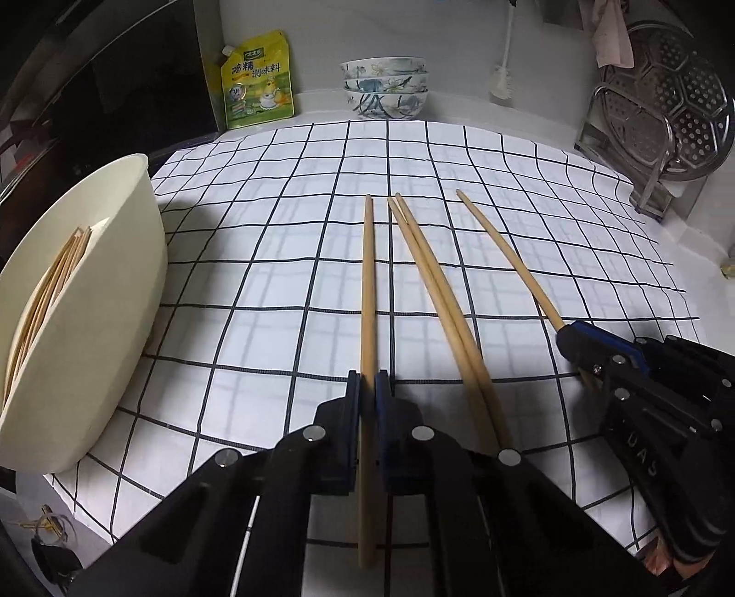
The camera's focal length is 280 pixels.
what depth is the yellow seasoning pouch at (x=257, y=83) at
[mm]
Around 332 mm.
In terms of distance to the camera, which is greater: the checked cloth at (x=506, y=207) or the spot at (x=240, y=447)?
The checked cloth at (x=506, y=207).
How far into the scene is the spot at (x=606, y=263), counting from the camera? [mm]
Around 182 mm.
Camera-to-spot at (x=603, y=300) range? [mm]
Around 159 mm.
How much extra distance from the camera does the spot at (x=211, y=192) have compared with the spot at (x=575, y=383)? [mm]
Around 113 mm.
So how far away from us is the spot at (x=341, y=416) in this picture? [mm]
Around 88 mm.
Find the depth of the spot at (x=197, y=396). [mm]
Around 123 mm.
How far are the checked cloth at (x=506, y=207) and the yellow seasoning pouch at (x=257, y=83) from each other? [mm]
Around 435 mm.
